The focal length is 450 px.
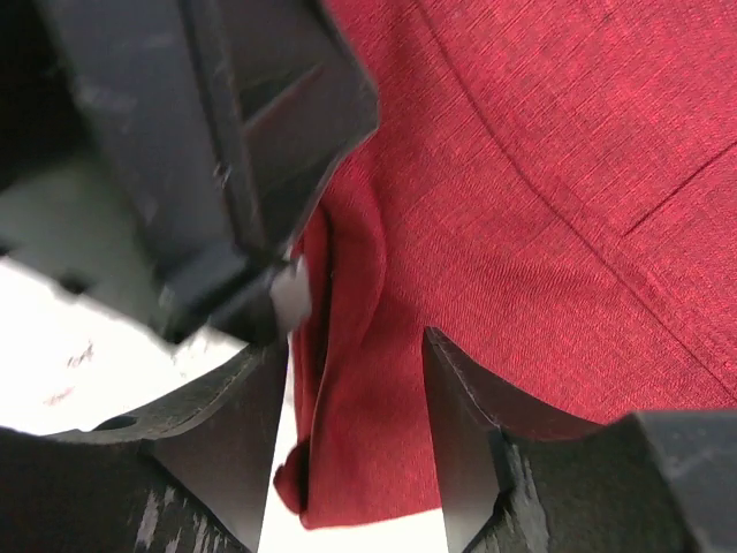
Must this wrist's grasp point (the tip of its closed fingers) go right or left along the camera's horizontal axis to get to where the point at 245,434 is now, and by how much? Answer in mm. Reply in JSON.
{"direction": "left", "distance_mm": 22}

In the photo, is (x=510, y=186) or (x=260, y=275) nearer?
(x=260, y=275)

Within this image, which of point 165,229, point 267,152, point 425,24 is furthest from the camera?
point 425,24

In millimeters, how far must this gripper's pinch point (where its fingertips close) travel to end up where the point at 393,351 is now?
27

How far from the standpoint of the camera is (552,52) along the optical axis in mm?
142

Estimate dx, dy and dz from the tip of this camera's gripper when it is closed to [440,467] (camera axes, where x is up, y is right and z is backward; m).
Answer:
(-0.029, 0.024, 0.032)

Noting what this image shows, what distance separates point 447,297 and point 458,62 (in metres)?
0.080

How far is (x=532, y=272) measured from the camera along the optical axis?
0.552ft

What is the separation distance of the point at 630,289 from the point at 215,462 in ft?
0.527

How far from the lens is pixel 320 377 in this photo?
165 millimetres

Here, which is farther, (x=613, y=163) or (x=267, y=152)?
(x=613, y=163)

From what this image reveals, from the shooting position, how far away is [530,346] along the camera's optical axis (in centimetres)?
18.0

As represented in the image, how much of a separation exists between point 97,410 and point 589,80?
0.216 m

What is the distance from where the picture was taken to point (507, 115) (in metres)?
0.147

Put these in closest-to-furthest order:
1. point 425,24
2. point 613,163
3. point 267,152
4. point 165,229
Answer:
1. point 165,229
2. point 267,152
3. point 425,24
4. point 613,163

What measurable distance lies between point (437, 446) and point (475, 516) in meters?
0.045

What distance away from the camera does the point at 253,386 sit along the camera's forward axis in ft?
0.356

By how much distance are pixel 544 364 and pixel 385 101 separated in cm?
12.0

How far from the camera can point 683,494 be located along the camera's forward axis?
31 millimetres

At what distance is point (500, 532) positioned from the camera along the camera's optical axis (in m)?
0.068

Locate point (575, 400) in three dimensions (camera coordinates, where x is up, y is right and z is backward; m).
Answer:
(-0.052, 0.087, -0.192)

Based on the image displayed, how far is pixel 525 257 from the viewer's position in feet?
0.542

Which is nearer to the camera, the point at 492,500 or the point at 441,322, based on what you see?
the point at 492,500

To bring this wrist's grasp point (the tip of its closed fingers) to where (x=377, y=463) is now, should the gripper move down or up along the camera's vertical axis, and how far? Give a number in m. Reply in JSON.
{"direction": "down", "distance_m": 0.051}

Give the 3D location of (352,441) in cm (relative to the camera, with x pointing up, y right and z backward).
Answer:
(-6.2, -0.7, -17.1)

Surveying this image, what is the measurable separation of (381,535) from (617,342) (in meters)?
0.139

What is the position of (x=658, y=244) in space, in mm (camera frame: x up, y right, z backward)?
(13, 108, -169)
